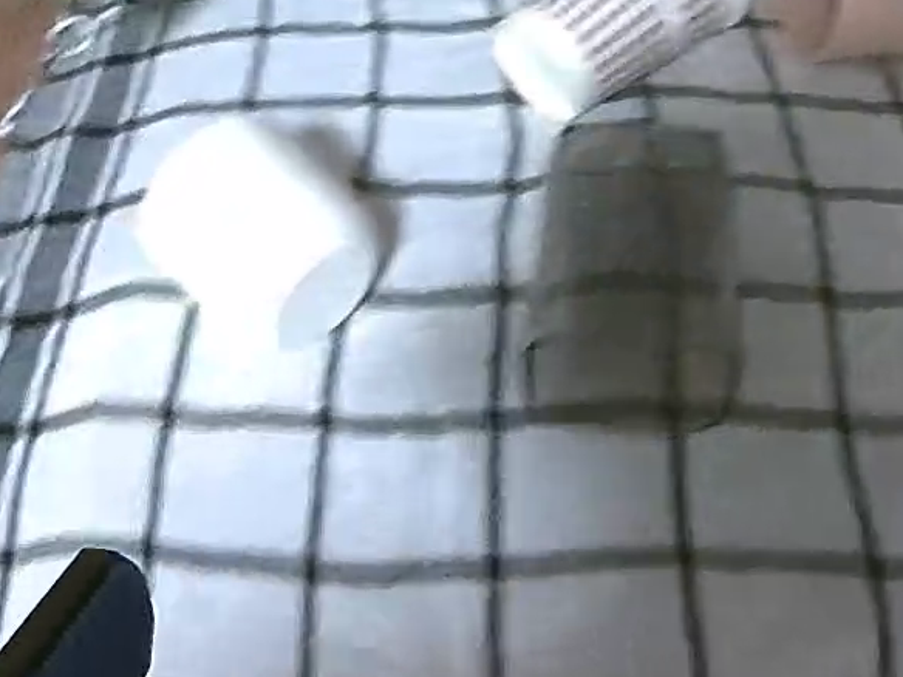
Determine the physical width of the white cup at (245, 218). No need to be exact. 8 centimetres.
